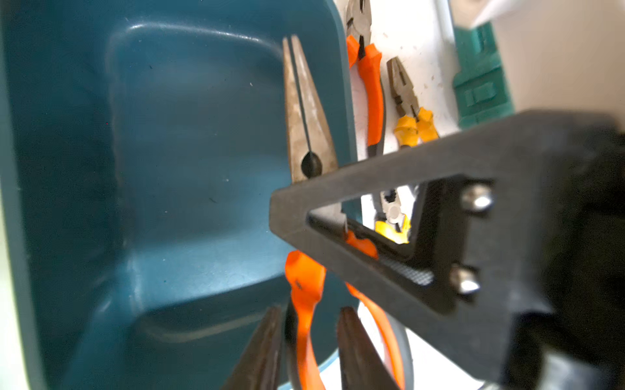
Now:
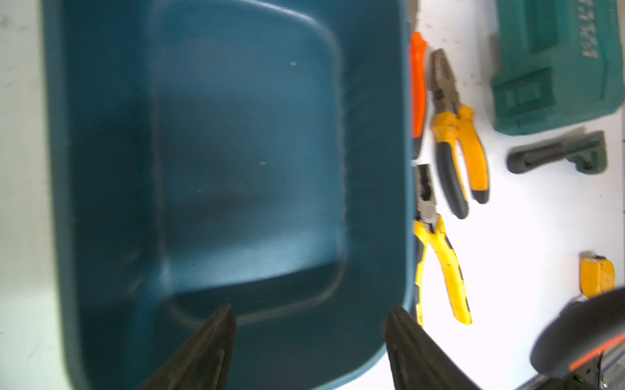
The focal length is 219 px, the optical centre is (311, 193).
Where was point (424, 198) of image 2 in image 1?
[388, 200]
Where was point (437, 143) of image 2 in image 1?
[400, 147]
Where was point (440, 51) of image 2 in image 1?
[396, 59]
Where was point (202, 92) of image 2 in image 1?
[163, 119]
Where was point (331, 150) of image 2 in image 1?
hidden
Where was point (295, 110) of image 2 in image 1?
[255, 128]
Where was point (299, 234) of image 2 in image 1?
[267, 244]
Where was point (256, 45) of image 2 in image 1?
[213, 71]
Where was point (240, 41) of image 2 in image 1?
[197, 68]
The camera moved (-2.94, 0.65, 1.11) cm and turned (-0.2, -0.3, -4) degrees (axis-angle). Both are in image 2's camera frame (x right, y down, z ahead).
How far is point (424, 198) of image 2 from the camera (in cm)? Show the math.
In image 1: (388, 200)
Lens distortion: small
Without the rotation = (388, 200) rotated by (0.2, 0.3, 4) degrees = (389, 205)
Disparity in x = 389 - 424 = -35 px
Pixels from centre = 389 - 311 = 78 px
Depth = (focal length × move right - pixels from centre × move ahead) / disparity = (219 × (-2.94) - 78 × 1.11) / (-35) = (-643.86 - 86.58) / (-35) = -730.44 / (-35) = 20.9 cm
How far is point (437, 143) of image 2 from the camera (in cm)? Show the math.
In image 1: (400, 147)
Lens distortion: small
Without the rotation = (400, 147) rotated by (0.2, 0.3, 4) degrees = (404, 152)
Disparity in x = 404 - 437 = -33 px
Pixels from centre = 404 - 311 = 93 px
Depth = (focal length × move right - pixels from centre × move ahead) / disparity = (219 × (-2.94) - 93 × 1.11) / (-33) = (-643.86 - 103.23) / (-33) = -747.09 / (-33) = 22.6 cm
